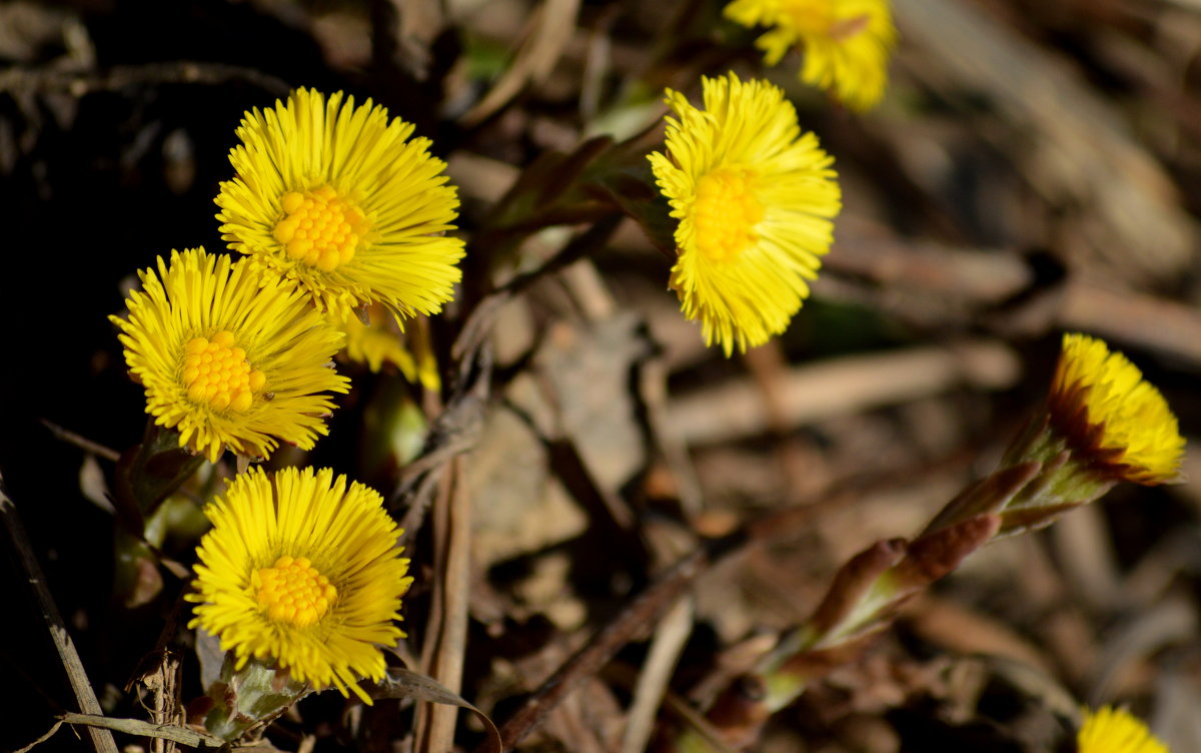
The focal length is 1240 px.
| depth reading for the yellow flower at (744, 208) | 129 millimetres |
| pixel (55, 341) camera depth | 136 millimetres |
| the flower center at (726, 214) distance to camera | 128 millimetres |
| pixel (1093, 369) camera range | 129 millimetres |
| pixel (391, 169) depth from viewpoint | 124 millimetres |
| straight-line distance pixel (55, 341) to the yellow flower at (744, 208) | 76 millimetres |
